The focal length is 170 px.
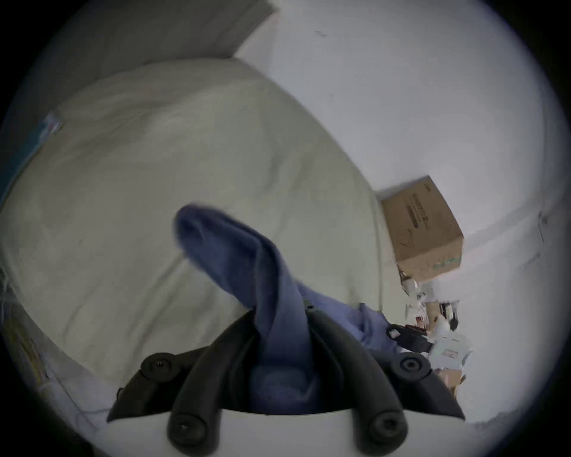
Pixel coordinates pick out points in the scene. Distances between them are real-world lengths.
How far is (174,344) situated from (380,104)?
1.237 m

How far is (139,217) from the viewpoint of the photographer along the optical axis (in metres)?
0.157

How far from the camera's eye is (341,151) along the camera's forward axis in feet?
3.310

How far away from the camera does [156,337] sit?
4.79 inches

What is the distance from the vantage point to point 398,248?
3.188 ft

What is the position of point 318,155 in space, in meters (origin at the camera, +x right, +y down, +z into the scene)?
(0.137, -0.306, 0.646)

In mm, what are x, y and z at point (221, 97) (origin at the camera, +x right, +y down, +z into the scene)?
(-181, -373, 360)

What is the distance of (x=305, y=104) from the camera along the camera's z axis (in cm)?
80.9

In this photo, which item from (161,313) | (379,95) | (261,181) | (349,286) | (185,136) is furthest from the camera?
(379,95)

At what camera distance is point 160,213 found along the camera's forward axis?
0.178 metres

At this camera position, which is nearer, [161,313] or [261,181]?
[161,313]

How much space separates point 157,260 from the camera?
15.8 cm

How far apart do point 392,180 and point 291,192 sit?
3.723ft

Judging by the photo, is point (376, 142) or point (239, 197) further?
point (376, 142)

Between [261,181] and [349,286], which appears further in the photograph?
[349,286]

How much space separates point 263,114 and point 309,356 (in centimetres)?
60.6

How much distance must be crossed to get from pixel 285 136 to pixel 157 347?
0.599m

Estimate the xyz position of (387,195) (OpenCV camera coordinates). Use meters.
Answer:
(0.857, -0.290, 1.245)

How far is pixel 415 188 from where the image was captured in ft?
3.476

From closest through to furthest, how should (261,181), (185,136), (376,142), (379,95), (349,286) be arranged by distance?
(185,136) < (261,181) < (349,286) < (379,95) < (376,142)

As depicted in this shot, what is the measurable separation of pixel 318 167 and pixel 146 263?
575 millimetres

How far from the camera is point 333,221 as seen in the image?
489 mm

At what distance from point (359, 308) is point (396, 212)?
1014mm
